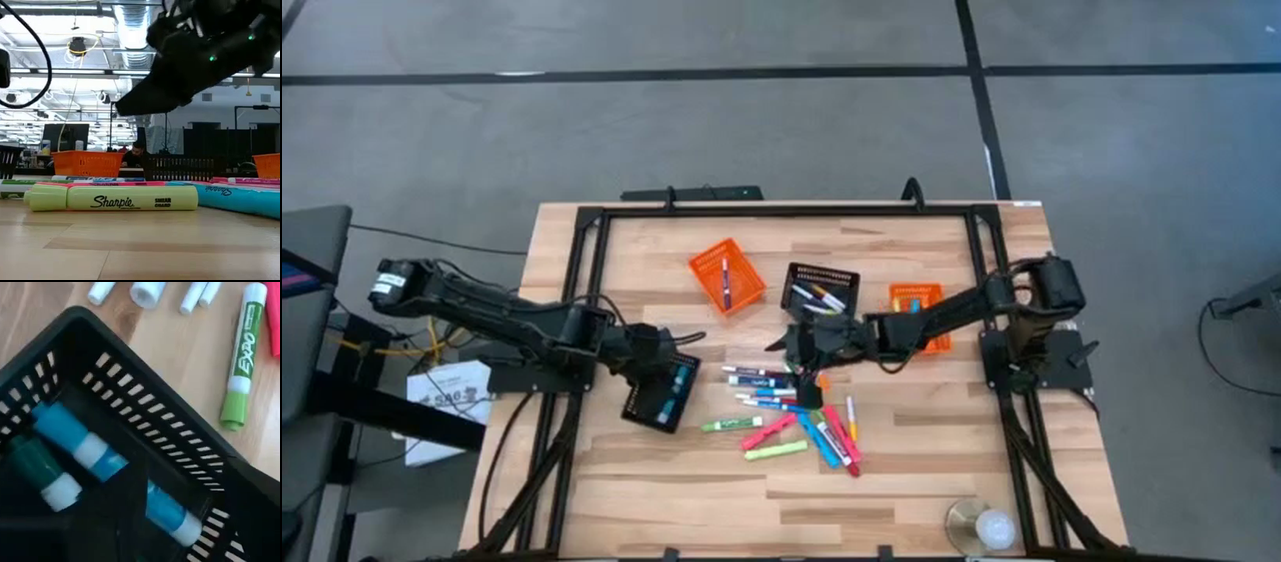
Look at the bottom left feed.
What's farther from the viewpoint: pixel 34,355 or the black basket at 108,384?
black basket at 108,384
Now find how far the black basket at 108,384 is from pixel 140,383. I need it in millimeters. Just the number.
22
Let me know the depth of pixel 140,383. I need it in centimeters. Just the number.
11.6
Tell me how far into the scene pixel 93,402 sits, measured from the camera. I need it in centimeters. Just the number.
15.4
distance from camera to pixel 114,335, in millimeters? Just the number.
105
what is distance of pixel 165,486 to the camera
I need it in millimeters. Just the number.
167
